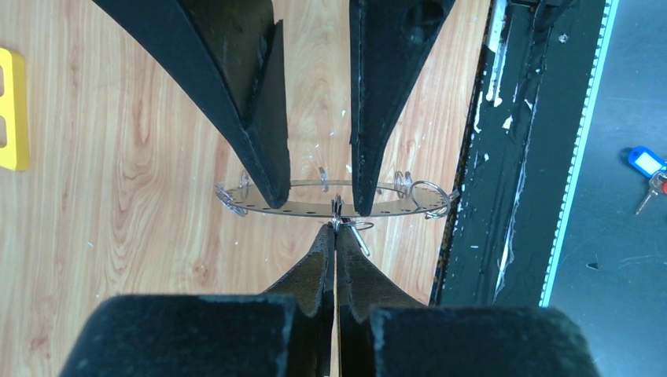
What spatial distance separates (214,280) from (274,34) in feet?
1.16

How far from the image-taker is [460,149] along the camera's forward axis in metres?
0.39

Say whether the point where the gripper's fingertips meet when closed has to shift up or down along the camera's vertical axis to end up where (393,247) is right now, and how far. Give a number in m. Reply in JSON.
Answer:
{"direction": "down", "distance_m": 0.048}

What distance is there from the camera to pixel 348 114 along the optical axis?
0.38m

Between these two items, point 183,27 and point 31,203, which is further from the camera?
point 31,203

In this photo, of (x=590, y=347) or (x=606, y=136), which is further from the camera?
(x=590, y=347)

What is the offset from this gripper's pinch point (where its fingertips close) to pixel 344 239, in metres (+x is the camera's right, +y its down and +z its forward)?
(0.003, 0.000, -0.029)

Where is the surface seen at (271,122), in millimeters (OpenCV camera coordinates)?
(-23, -23, 113)

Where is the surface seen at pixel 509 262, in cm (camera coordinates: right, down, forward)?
(19.9, 8.3, 39.8)

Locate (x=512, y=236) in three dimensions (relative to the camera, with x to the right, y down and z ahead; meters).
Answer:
(0.200, 0.051, 0.393)

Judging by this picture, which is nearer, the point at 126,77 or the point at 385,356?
the point at 385,356

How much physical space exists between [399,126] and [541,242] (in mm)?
215

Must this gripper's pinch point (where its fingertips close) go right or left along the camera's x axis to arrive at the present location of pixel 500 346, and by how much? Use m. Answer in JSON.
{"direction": "right", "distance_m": 0.016}

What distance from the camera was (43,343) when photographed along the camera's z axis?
1.365ft

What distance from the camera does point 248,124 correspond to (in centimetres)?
9.5

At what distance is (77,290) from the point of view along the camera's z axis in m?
0.41

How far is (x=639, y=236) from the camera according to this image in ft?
1.29

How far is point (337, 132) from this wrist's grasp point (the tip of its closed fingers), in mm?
249

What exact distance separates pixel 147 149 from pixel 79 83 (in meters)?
0.10

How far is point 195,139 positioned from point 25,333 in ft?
1.06

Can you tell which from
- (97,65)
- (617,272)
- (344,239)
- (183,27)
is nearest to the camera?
(183,27)

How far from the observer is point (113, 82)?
377mm

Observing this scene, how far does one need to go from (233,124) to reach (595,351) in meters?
0.51

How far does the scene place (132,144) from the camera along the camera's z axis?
0.39 metres

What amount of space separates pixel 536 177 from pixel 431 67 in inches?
6.80

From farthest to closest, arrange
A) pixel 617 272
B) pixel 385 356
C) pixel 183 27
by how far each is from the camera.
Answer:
pixel 617 272 > pixel 183 27 > pixel 385 356

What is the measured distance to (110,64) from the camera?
375mm
